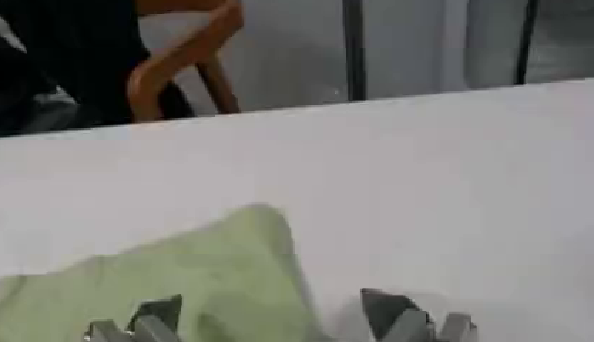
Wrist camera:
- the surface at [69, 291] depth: 26 cm.
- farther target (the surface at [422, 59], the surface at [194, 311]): The surface at [422, 59].
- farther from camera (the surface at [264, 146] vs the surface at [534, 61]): The surface at [534, 61].
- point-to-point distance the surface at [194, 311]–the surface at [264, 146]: 16 cm.
